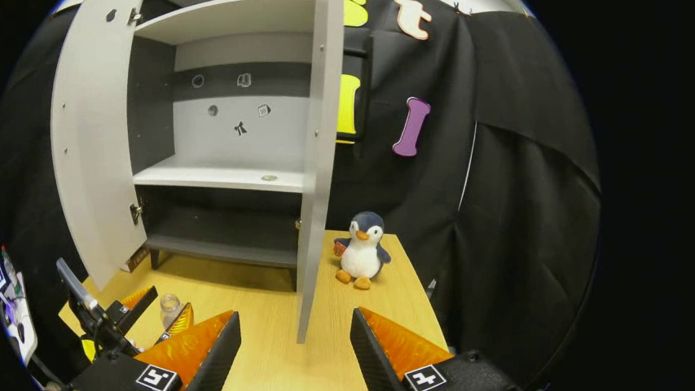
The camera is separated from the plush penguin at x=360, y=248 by 0.639 m.
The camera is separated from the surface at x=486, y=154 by 0.901 m.
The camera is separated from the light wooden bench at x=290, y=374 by 0.345 m.
